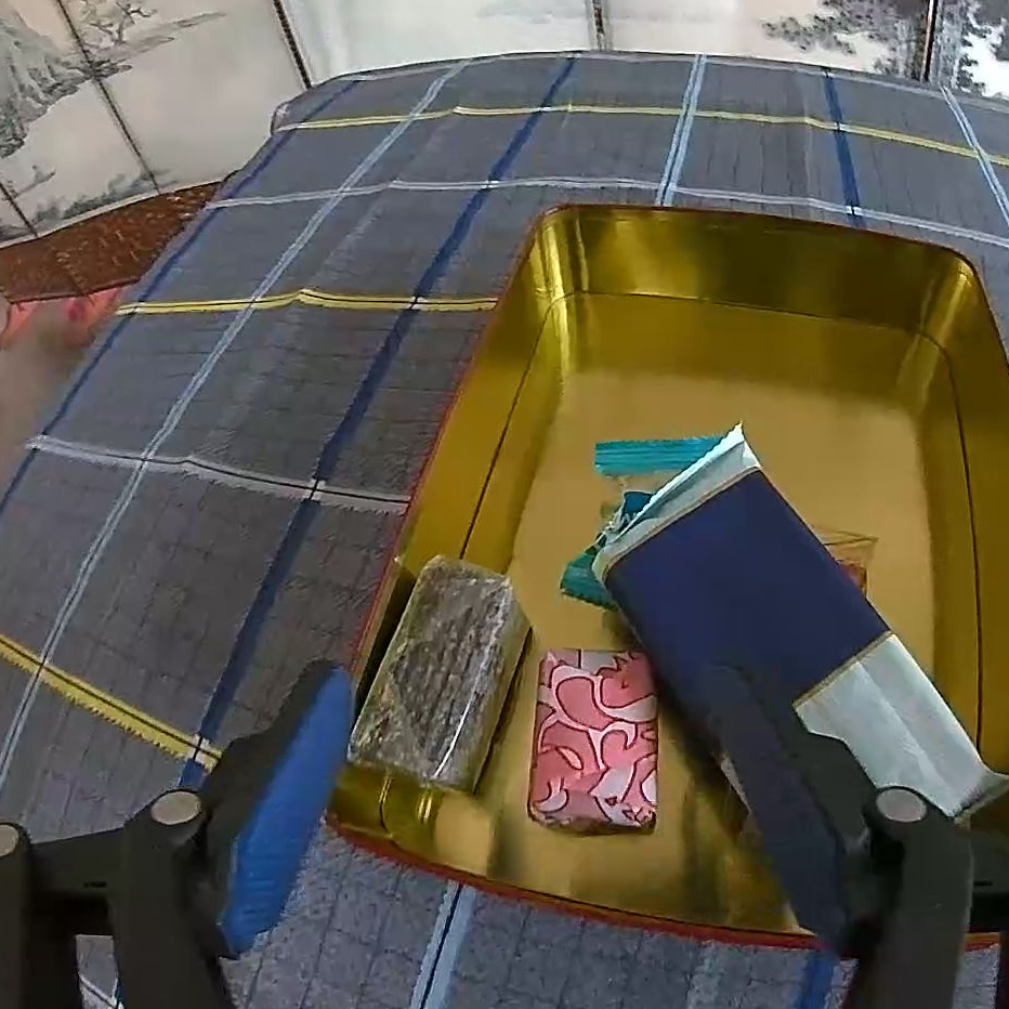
### Suppose the navy packet @ (741,598) moved straight down the image without any sideways drift. Would it end up in the left half of the frame?
no

### If someone looks at this photo as it is, which side, right or left, should they search for the gold-lined tin @ (768,272)?
right

### If the image were mirrored left-to-right, which side would the pink patterned packet @ (594,738) be on relative to the dark wrapped block @ (436,673), left or right?
left

### Counting items across the picture from one side, which side, left or right, should you count from for the navy packet @ (741,598) to be counted before the dark wrapped block @ (436,673)?
right

